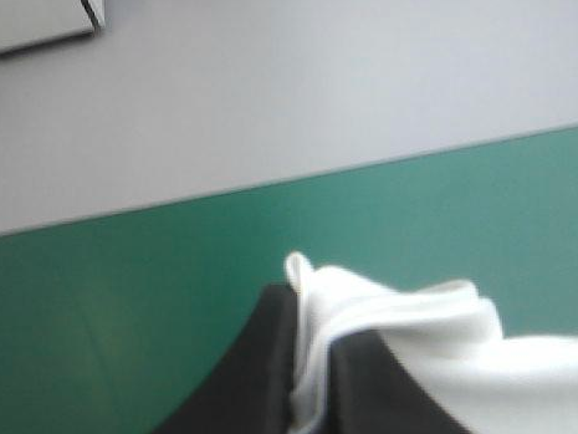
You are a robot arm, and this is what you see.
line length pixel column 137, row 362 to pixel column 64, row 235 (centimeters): 16.3
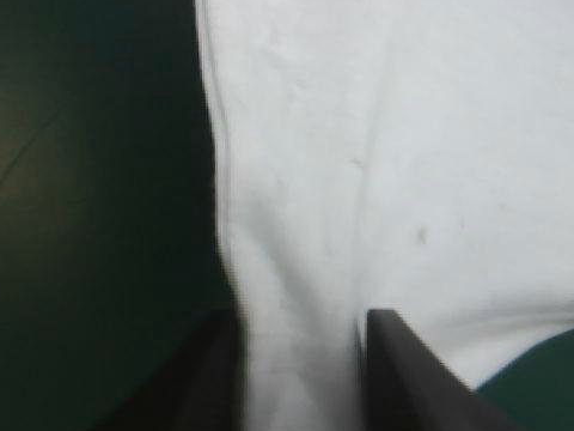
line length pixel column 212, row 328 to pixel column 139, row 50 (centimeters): 9.8
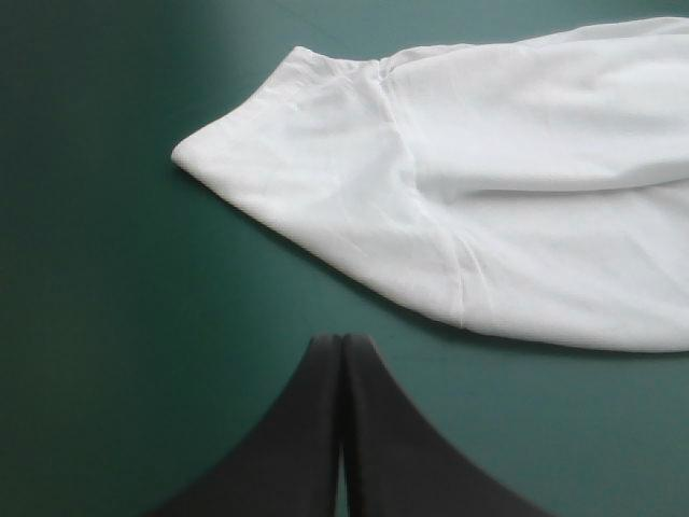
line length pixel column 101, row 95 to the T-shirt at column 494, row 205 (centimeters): 26.1
